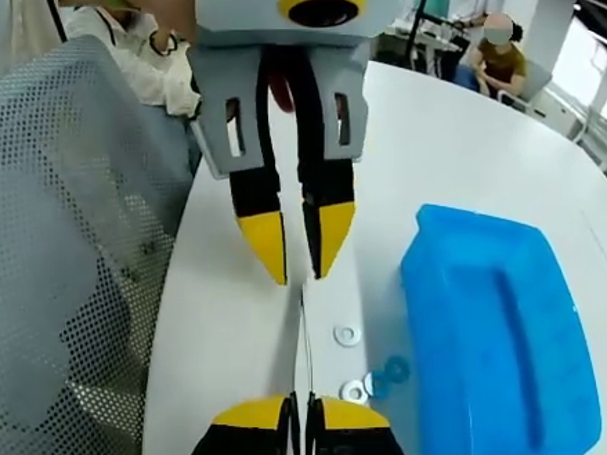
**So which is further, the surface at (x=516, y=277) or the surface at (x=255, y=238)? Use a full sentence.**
In terms of distance to the camera, between the surface at (x=516, y=277) and the surface at (x=255, y=238) the larger belongs to the surface at (x=516, y=277).

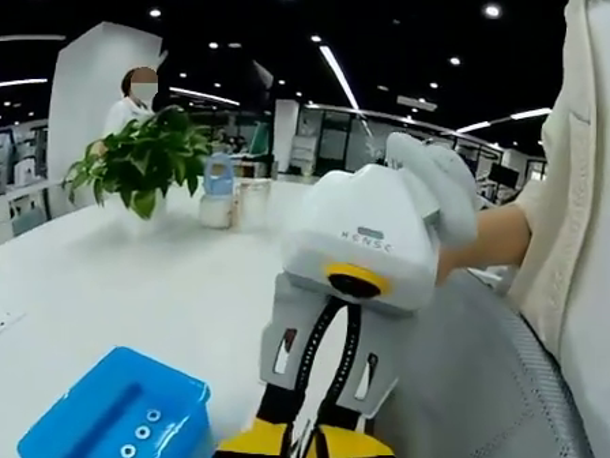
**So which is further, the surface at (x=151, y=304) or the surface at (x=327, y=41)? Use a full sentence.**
In terms of distance to the camera, between the surface at (x=151, y=304) and the surface at (x=327, y=41) the larger belongs to the surface at (x=327, y=41).

